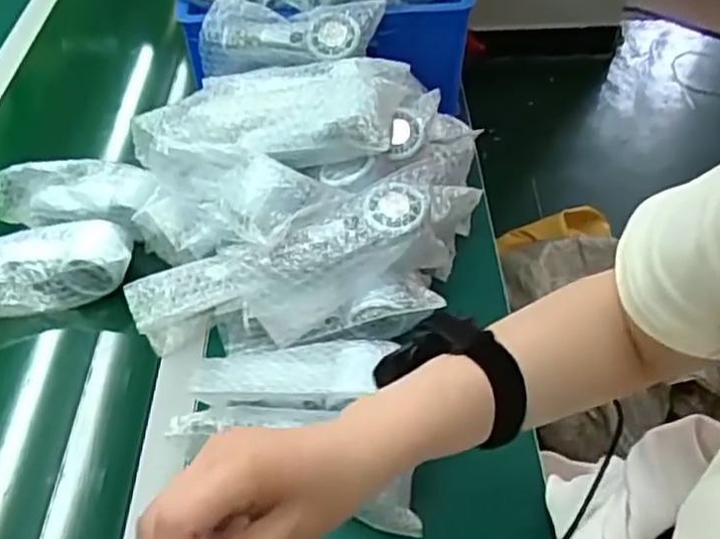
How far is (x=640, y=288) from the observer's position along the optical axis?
0.331 meters

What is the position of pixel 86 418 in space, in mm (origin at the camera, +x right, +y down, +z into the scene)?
(-245, 133, 643)

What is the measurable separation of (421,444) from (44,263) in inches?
20.21

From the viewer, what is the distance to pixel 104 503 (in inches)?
23.98

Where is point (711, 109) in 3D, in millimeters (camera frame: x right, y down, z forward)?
(1001, -456, 2031)

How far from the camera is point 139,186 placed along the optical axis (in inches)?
29.15

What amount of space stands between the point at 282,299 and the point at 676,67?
75.74 inches

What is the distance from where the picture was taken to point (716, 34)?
2.219 meters

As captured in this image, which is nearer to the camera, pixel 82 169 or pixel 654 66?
pixel 82 169

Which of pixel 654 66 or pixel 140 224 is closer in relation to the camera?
pixel 140 224

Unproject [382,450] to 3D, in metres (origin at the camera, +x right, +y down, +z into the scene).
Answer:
(0.011, 0.086, 0.343)

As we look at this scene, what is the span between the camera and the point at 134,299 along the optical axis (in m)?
0.658

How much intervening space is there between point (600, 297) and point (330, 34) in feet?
1.477

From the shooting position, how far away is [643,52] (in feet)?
7.181

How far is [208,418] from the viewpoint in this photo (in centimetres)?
57.2

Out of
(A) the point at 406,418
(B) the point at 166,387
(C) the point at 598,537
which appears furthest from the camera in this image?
(B) the point at 166,387

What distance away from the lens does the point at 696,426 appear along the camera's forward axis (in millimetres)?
467

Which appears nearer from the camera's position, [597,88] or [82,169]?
[82,169]

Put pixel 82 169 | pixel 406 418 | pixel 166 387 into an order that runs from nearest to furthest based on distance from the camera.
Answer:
pixel 406 418 → pixel 166 387 → pixel 82 169

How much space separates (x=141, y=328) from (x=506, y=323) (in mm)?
373

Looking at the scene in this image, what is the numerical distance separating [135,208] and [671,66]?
6.278 ft

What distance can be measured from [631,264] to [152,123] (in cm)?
55.5

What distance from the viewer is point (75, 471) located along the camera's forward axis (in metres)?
0.611
